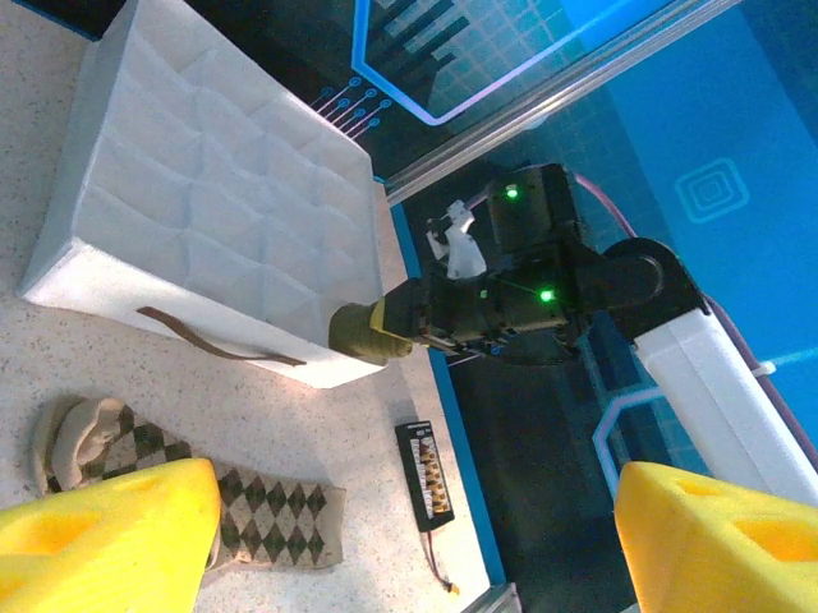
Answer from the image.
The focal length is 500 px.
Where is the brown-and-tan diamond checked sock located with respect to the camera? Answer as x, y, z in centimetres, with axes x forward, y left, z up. (48.1, 12.6, -21.1)
